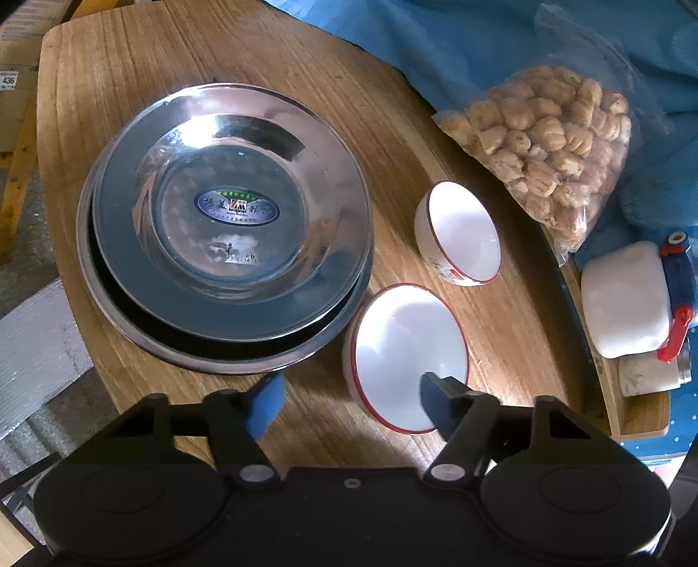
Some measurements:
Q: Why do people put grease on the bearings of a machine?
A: Grease reduces friction and wear so the parts turn smoothly.
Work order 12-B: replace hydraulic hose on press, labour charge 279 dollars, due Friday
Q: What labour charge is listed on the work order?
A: 279 dollars
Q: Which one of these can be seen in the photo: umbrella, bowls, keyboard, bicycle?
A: Bowls
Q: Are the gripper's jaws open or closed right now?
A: Open
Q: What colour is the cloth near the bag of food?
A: Blue
Q: I'd like the distance from the camera to pixel x=225, y=59. Answer in meters.
A: 0.203 m
Q: So how far away from us is the wooden table seen at x=515, y=332 in this picture? Answer in meters.
A: 0.302 m
